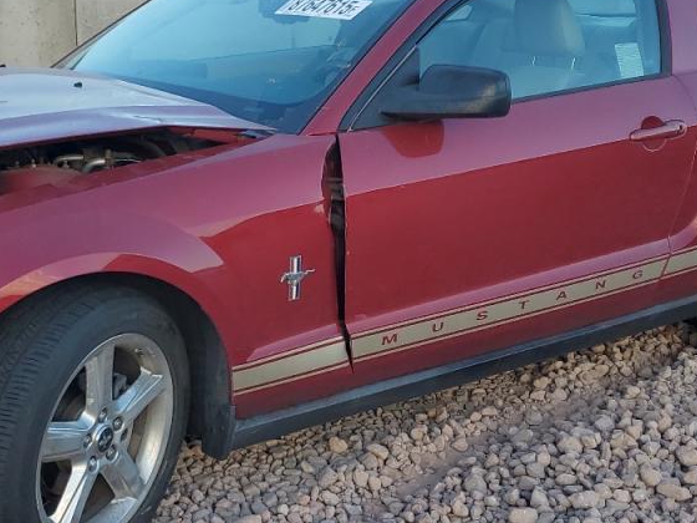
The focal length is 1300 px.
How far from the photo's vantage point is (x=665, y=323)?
480 cm

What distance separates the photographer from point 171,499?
3.84 metres

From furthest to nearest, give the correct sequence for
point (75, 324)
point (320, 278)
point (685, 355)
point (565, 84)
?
1. point (685, 355)
2. point (565, 84)
3. point (320, 278)
4. point (75, 324)

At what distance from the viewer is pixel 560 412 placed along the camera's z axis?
4634 millimetres

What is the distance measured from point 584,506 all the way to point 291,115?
4.75 feet

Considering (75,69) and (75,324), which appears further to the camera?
(75,69)

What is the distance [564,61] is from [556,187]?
470mm

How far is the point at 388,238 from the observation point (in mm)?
3760

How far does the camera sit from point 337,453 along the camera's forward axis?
420 cm

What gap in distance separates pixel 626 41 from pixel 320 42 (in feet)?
3.88

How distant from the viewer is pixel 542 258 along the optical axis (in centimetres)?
423

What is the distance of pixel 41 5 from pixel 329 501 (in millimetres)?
6827

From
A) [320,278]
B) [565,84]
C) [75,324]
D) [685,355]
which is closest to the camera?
[75,324]

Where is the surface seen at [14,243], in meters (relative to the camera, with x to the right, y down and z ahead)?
(-0.79, -0.04, 3.03)

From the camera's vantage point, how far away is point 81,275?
3.14 metres

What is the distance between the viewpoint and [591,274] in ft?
14.4

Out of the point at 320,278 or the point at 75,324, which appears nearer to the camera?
the point at 75,324

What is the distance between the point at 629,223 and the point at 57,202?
6.89 ft

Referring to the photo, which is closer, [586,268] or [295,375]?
[295,375]

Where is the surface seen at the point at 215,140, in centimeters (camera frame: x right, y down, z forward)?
(-37, -34, 360)

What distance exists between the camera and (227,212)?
135 inches

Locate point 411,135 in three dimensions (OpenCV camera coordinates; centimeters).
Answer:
(18, -37, 380)

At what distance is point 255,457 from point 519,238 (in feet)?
3.57
